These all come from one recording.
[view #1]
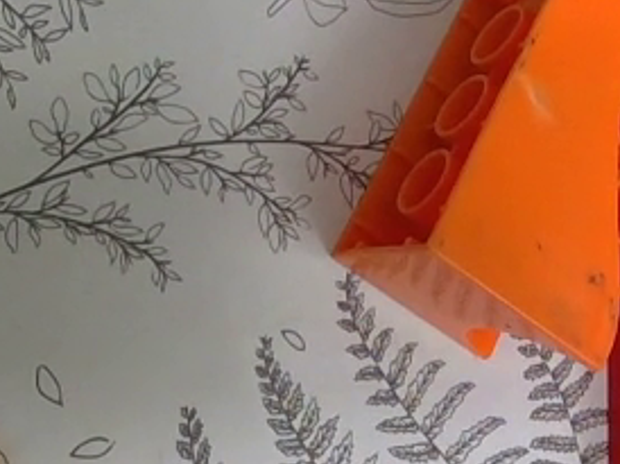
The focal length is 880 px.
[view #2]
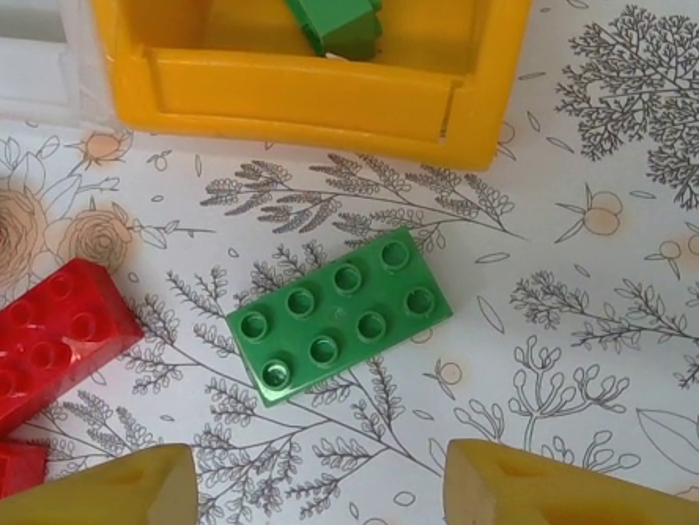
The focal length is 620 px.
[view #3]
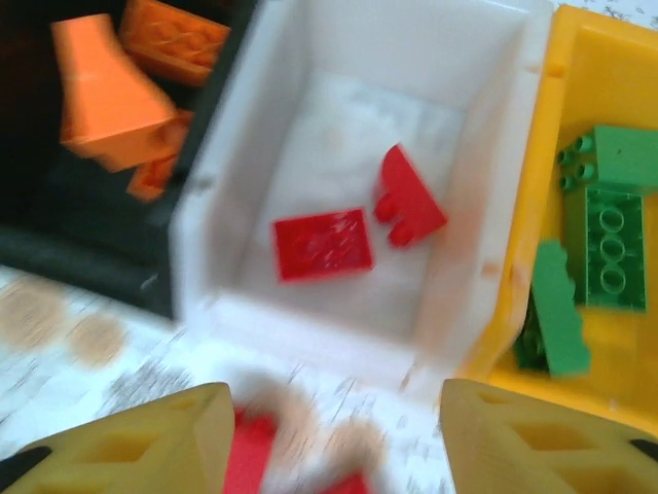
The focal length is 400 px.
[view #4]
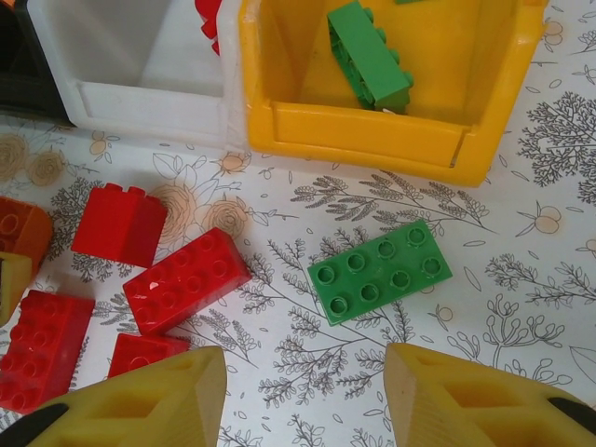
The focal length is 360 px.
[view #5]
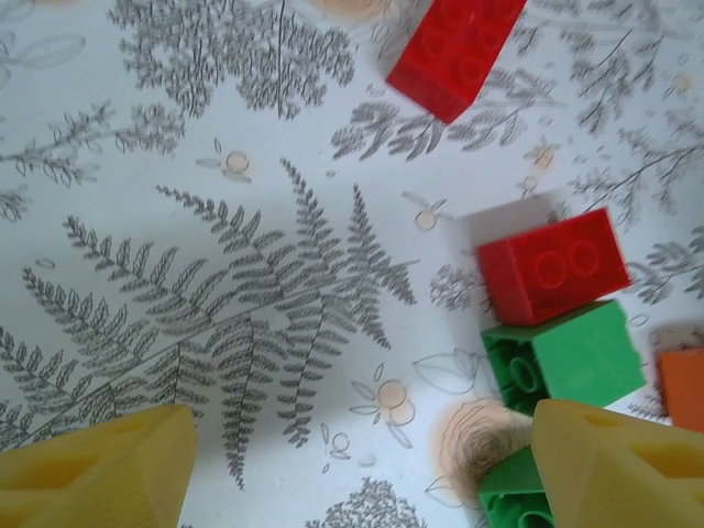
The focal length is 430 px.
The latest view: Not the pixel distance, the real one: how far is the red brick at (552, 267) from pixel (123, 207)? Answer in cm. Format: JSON {"estimate_cm": 14.9}
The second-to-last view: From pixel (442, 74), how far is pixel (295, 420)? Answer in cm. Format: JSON {"estimate_cm": 21.2}
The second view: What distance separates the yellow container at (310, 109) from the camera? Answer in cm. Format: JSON {"estimate_cm": 18.2}
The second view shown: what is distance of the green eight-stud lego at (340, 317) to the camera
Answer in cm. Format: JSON {"estimate_cm": 18.8}
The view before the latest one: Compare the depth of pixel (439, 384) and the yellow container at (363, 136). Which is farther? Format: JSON {"estimate": "yellow container at (363, 136)"}
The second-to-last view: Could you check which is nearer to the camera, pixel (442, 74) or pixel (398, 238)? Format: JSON {"estimate": "pixel (398, 238)"}
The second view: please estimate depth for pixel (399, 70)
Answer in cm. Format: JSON {"estimate_cm": 17.4}
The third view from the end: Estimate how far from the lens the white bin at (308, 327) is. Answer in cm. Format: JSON {"estimate_cm": 17.4}
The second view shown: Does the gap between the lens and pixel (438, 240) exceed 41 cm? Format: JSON {"estimate": false}
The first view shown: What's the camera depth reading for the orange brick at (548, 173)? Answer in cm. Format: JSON {"estimate_cm": 14.3}
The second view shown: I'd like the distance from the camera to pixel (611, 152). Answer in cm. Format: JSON {"estimate_cm": 20.9}
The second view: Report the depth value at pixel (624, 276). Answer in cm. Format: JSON {"estimate_cm": 20.2}
